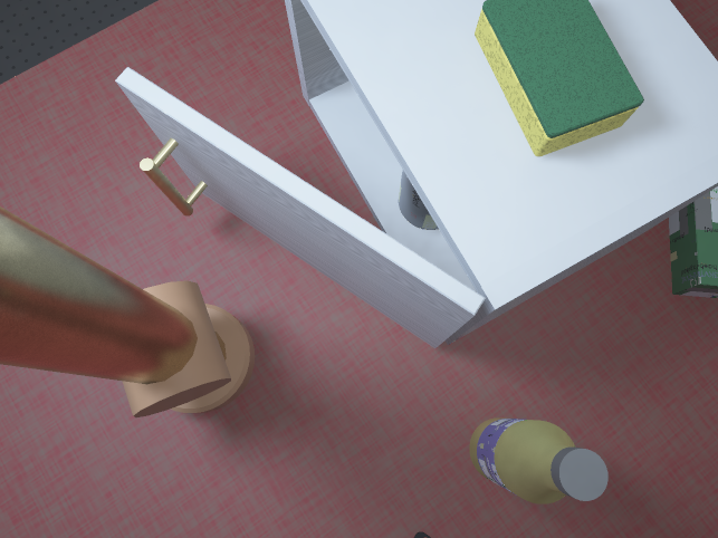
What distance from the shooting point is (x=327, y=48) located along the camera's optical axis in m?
0.583

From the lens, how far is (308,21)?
0.530 m

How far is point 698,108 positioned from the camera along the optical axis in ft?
1.385

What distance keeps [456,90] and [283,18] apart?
0.357 meters

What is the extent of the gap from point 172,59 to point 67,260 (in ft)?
1.602

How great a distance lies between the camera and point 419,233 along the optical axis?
2.033 feet

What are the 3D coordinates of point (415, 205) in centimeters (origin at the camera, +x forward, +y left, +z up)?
(56.2, -5.4, 6.0)

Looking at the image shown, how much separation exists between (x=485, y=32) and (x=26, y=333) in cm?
34.0

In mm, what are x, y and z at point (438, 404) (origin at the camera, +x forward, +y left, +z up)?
(598, -79, -135)

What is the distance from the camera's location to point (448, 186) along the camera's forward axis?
410 mm

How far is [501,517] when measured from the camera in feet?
1.882

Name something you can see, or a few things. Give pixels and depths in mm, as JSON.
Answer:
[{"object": "sponge", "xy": [556, 64], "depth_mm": 390}, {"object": "bottle", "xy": [536, 461], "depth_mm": 410}]

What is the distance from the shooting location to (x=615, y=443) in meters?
0.588

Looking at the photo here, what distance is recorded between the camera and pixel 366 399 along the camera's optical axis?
1.967 feet
